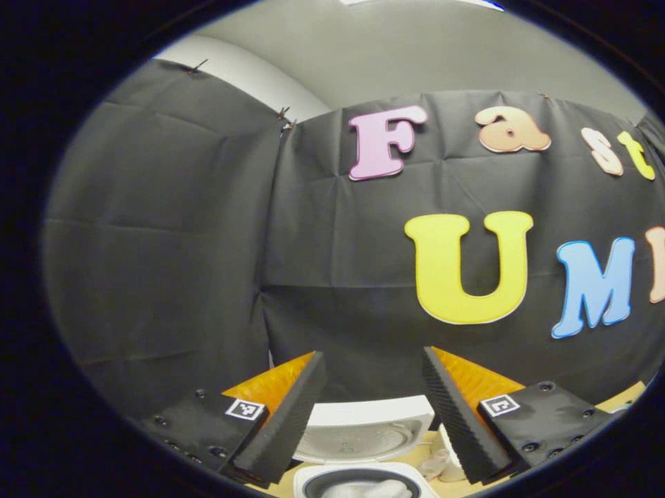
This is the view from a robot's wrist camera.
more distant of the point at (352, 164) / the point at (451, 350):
the point at (352, 164)
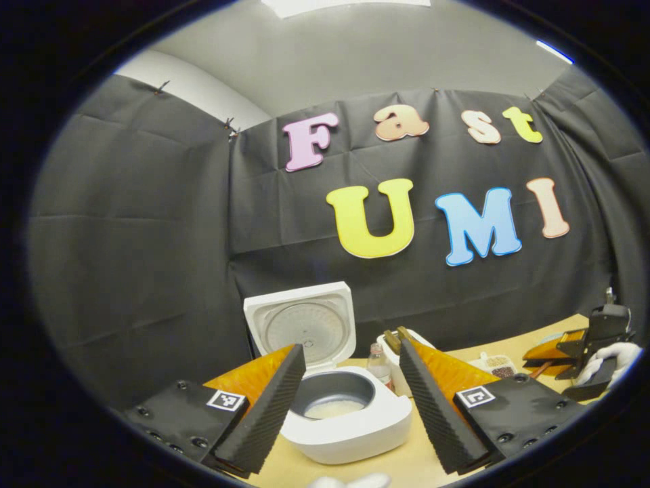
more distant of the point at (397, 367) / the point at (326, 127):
the point at (326, 127)
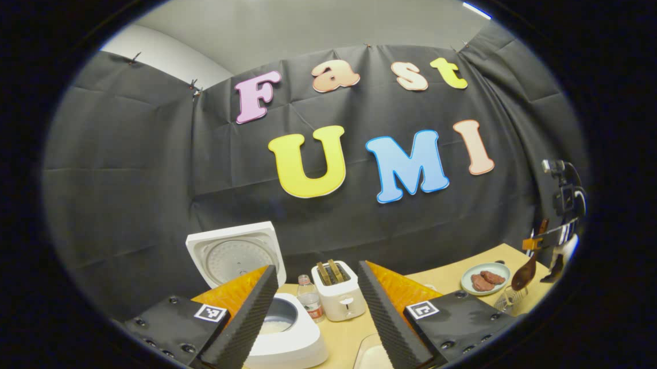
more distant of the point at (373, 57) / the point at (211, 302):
the point at (373, 57)
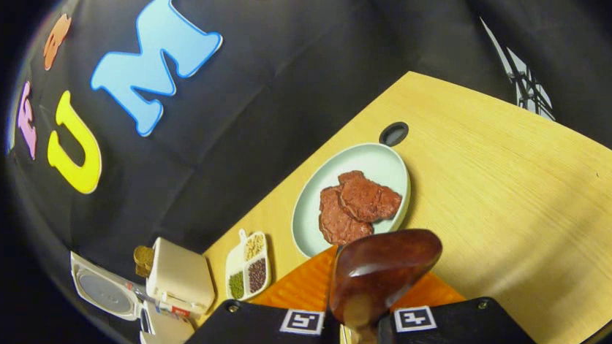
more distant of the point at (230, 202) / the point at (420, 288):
the point at (230, 202)
